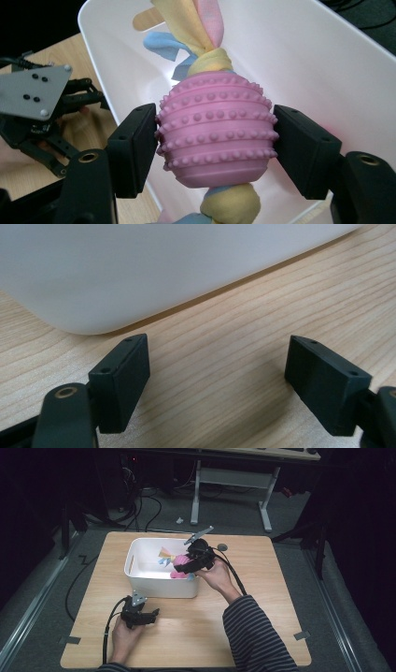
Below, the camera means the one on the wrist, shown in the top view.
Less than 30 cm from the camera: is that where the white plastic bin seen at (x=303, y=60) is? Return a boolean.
True
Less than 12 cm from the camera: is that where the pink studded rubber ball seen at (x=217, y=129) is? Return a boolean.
True
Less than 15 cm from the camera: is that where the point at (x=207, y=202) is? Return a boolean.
True
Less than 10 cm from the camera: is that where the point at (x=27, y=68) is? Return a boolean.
False
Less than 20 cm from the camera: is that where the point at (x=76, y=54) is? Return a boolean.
False
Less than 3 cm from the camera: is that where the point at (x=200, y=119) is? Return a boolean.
False
